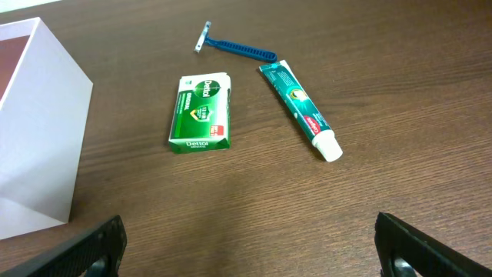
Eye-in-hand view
In a mirrored copy of this image, which would be further right, the green packet seen at (201,134) or the toothpaste tube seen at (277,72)?
The green packet
Scanning the gripper right-to-left across the camera view, does it line up with the green packet seen at (201,134) after or before crossing where it is now?
After
